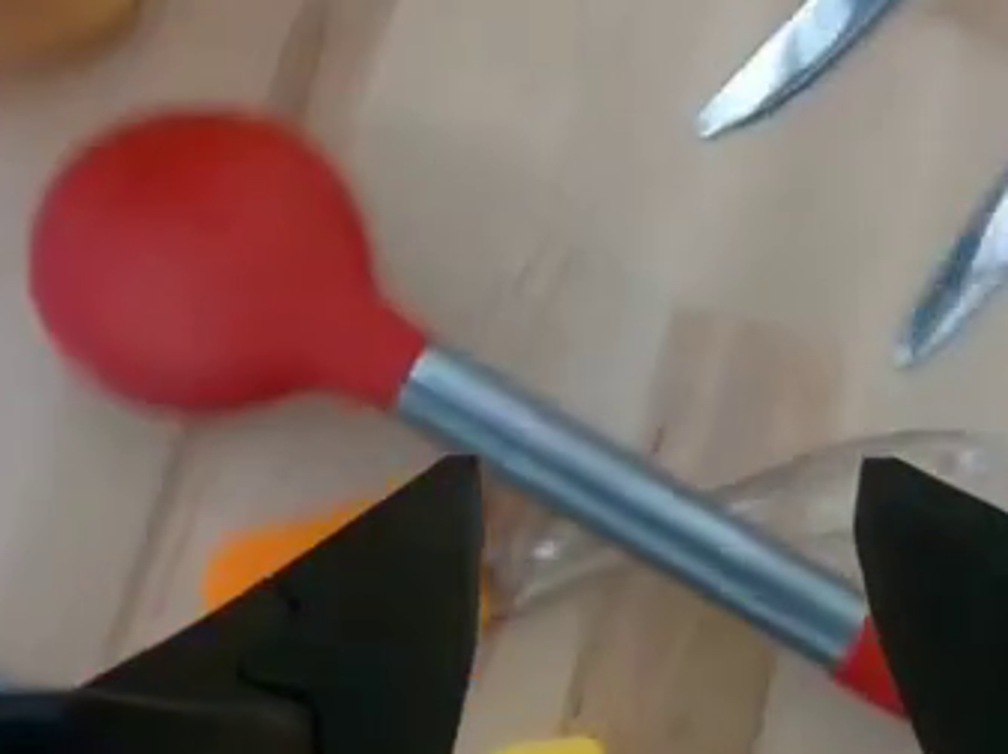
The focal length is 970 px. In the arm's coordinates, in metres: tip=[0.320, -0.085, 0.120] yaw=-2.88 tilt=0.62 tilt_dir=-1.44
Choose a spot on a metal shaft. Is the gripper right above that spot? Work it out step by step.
Metal shaft: pixel (608, 495)
Spot straight below the gripper: (595, 542)
Offset right in the image ≈ 0.003 m
Offset up in the image ≈ 0.010 m
Image right, in the arm's axes = (cos(yaw), sin(yaw)) = (cos(-2.88), sin(-2.88)) = (-0.966, -0.259)
Image up, in the arm's axes = (-sin(yaw), cos(yaw)) = (0.259, -0.966)
Move = offset right · image right + offset up · image up = 0.003 · (-0.966, -0.259) + 0.010 · (0.259, -0.966) = (0.000, -0.010) m
Goal = tip + move = (0.320, -0.085) + (0.000, -0.010) = (0.320, -0.095) m
Length of the move = √(0.000² + (-0.010)²) = 0.010 m
Lined up (within 0.02 m)? 0.010 < 0.02, so yes
